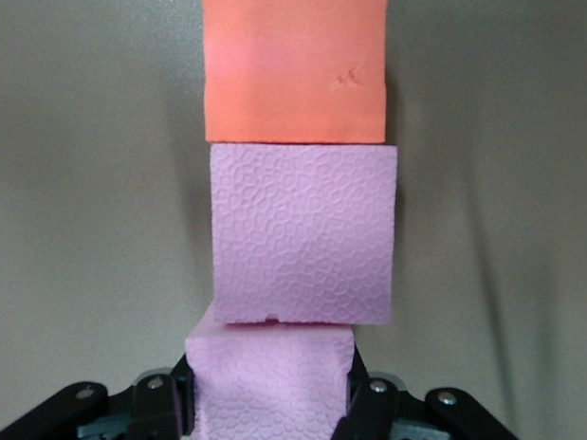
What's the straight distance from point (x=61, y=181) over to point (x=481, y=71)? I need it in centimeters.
20.8 centimeters.
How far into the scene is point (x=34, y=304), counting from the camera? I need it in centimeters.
18.8 centimeters.
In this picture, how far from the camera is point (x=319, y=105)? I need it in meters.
0.117 meters.
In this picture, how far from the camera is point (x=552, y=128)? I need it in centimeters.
17.3 centimeters.
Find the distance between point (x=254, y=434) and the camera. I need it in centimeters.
12.7 centimeters.
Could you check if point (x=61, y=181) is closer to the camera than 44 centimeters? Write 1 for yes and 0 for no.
1
